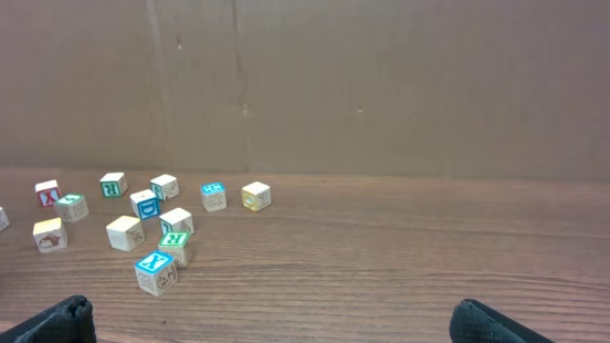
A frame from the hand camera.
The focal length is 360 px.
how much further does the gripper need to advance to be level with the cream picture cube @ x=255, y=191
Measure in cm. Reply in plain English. Something like 39.2 centimetres.
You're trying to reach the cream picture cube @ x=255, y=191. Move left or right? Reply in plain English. Left, no doubt.
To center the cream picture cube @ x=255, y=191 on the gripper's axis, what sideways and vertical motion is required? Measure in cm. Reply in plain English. Move the gripper 3.8 centimetres left and 15.1 centimetres down.
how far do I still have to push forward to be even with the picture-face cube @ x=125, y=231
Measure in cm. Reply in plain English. Roughly 29.8 centimetres.
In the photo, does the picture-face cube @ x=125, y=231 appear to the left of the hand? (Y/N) Y
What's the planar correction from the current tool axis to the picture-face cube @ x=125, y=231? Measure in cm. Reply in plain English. The alignment correction needed for the picture-face cube @ x=125, y=231 in the tool frame is 19.0 centimetres left and 16.0 centimetres down.
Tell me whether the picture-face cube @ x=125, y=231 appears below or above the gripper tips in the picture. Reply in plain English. The picture-face cube @ x=125, y=231 appears above the gripper tips in the picture.
